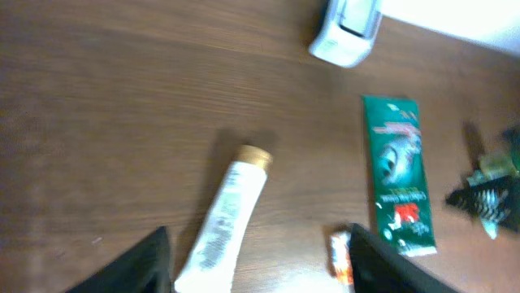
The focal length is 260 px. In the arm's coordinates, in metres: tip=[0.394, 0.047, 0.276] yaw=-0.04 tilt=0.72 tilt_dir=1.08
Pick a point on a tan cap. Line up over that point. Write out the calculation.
Tan cap: at (252, 155)
Going straight down, the gripper lands at: (182, 206)
Gap right in the picture ≈ 0.083 m
Gap up in the picture ≈ 0.069 m
Picture right, in the arm's axes = (cos(yaw), sin(yaw)) = (cos(-0.04), sin(-0.04)) = (0.999, -0.040)
Picture up, in the arm's axes = (-sin(yaw), cos(yaw)) = (0.040, 0.999)
Move = gap right × picture right + gap up × picture up = 0.083 × (0.999, -0.040) + 0.069 × (0.040, 0.999) = (0.086, 0.066) m
Target = tip + move = (0.394, 0.047) + (0.086, 0.066) = (0.480, 0.113) m
Length of the move = √(0.086² + 0.066²) = 0.108 m
Lined up before the move (within 0.02 m)? 0.108 ≥ 0.02, so no
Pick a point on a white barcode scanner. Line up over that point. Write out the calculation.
White barcode scanner: at (342, 45)
Going straight down, the gripper lands at: (182, 206)
Gap right in the picture ≈ 0.238 m
Gap up in the picture ≈ 0.265 m
Picture right, in the arm's axes = (cos(yaw), sin(yaw)) = (cos(-0.04), sin(-0.04)) = (0.999, -0.040)
Picture up, in the arm's axes = (-sin(yaw), cos(yaw)) = (0.040, 0.999)
Move = gap right × picture right + gap up × picture up = 0.238 × (0.999, -0.040) + 0.265 × (0.040, 0.999) = (0.248, 0.255) m
Target = tip + move = (0.394, 0.047) + (0.248, 0.255) = (0.642, 0.302) m
Length of the move = √(0.248² + 0.255²) = 0.356 m
Lined up before the move (within 0.02 m)? 0.356 ≥ 0.02, so no
